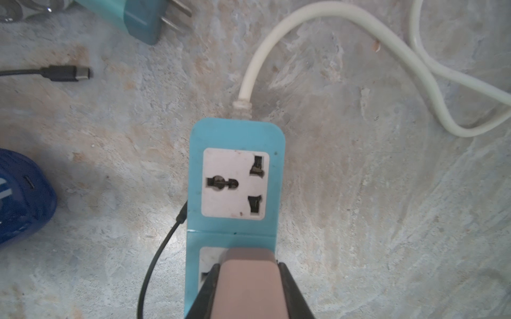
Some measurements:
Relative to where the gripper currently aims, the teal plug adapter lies 2 inches left and 4 inches up.
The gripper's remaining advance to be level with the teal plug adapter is 2 inches.
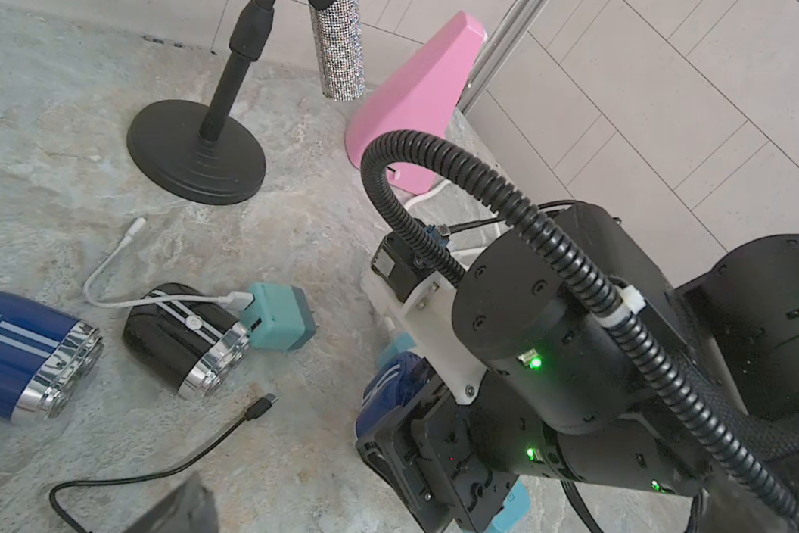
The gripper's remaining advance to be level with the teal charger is 9 inches.
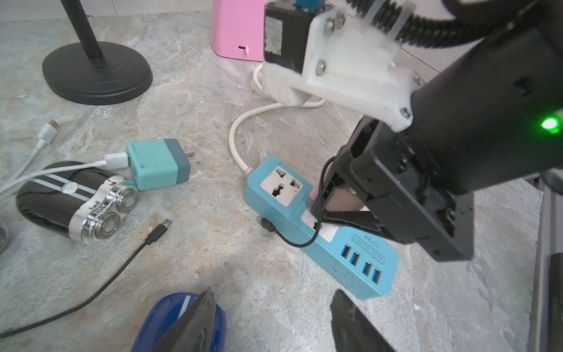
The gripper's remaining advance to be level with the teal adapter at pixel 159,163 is 4 inches.
